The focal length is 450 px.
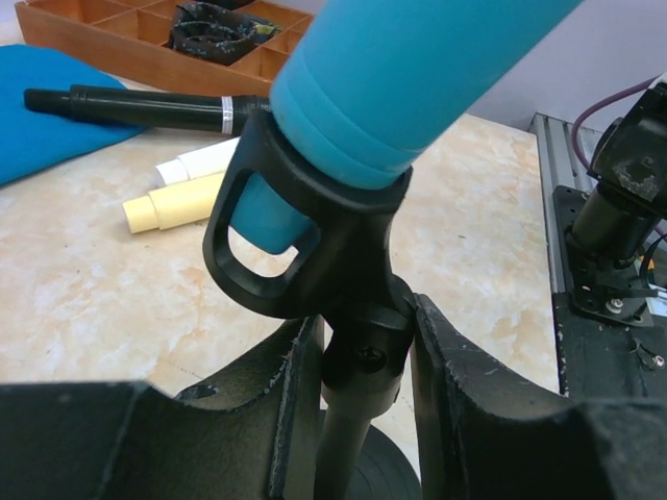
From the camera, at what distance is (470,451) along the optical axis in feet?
0.236

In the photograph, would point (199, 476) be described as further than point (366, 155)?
No

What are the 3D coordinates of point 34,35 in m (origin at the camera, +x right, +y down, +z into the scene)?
(-0.344, -0.248, 0.543)

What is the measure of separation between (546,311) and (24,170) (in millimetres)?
445

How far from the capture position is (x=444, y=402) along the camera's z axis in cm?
9.3

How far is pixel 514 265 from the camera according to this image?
1.317 feet

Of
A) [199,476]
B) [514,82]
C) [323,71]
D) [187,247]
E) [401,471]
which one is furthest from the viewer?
[514,82]

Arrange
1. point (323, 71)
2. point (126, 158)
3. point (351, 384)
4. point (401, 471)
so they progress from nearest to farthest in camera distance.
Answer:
point (323, 71) → point (351, 384) → point (401, 471) → point (126, 158)

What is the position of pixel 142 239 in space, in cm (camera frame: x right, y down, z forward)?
(-14.6, -0.8, 35.8)

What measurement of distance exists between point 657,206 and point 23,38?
725 mm

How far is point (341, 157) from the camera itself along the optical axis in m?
0.089

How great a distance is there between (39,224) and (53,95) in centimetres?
13.8

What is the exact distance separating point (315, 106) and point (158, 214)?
29.4 cm

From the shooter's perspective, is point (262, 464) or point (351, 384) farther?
point (351, 384)

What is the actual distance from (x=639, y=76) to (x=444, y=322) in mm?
676

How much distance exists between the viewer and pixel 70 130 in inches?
16.46

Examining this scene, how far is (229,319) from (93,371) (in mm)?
85

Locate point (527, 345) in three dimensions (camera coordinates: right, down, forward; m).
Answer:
(0.149, 0.073, 0.334)

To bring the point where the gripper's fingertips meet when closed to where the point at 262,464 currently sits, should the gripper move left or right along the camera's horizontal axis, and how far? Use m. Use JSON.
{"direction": "left", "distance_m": 0.021}

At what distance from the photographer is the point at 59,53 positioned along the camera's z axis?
50.0 centimetres

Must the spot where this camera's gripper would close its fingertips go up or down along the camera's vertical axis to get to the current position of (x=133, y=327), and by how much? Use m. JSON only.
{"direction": "down", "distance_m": 0.031}

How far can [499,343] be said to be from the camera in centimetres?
33.3

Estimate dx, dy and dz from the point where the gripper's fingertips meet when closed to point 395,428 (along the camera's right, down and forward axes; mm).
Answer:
(27, 90, 124)

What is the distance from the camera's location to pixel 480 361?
0.092 m

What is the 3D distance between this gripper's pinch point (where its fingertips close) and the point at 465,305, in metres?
0.229

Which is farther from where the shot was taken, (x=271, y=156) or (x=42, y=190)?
(x=42, y=190)

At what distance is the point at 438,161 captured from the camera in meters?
0.516
